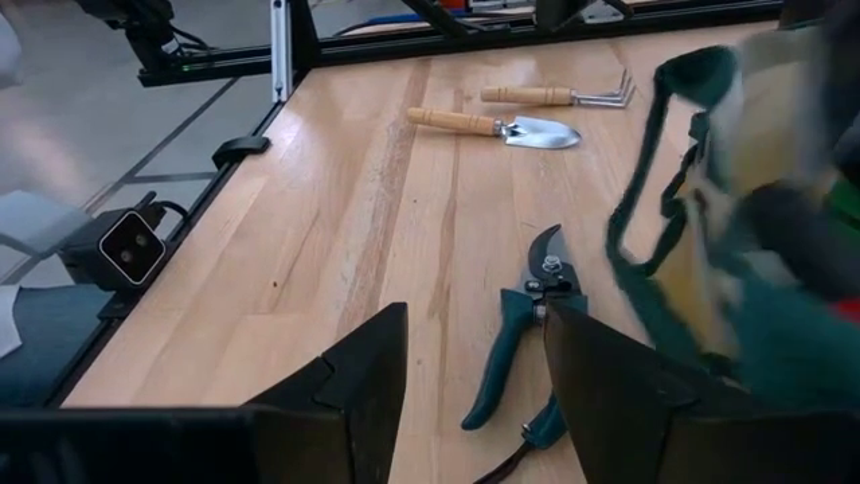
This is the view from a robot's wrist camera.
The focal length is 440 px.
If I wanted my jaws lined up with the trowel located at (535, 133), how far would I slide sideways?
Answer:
9 centimeters right
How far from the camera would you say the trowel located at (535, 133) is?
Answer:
42 centimeters
